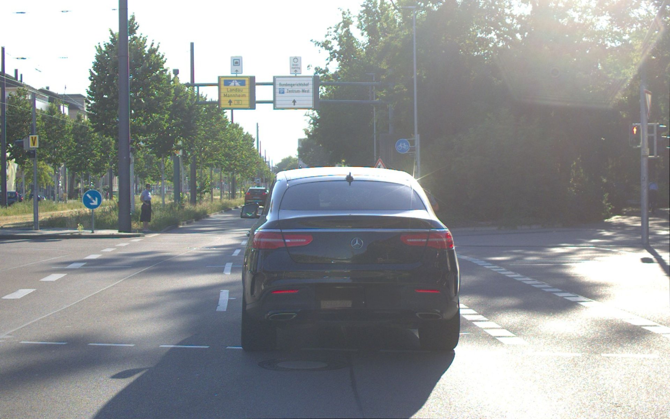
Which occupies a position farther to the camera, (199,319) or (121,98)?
(121,98)

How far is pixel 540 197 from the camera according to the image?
4434 cm

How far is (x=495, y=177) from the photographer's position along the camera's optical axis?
145ft

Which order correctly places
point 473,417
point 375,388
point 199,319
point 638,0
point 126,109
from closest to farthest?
point 473,417, point 375,388, point 199,319, point 126,109, point 638,0

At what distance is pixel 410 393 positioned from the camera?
912 cm

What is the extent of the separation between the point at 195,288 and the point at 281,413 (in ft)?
33.0

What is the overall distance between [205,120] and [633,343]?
2147 inches

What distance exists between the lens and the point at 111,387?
9346 mm

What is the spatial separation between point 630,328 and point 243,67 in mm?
49130

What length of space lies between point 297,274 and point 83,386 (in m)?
1.95

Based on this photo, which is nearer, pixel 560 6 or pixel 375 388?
pixel 375 388

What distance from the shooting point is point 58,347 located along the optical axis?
11.5m

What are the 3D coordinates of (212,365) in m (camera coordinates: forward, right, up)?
(10.40, -1.04, -1.38)

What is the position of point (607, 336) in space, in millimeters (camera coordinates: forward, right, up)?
(12559, 2884, -1368)

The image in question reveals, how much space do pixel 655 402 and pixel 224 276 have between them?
40.0ft

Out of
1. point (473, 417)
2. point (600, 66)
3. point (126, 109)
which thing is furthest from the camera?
point (600, 66)

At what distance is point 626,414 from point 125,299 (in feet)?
30.4

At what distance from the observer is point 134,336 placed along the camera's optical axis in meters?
12.6

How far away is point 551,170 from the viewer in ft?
147

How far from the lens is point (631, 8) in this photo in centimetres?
5986

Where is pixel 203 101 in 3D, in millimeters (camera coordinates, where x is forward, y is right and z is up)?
(61249, -6606, 5275)

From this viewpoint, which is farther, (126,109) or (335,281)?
(126,109)

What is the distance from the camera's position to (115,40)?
45992 millimetres
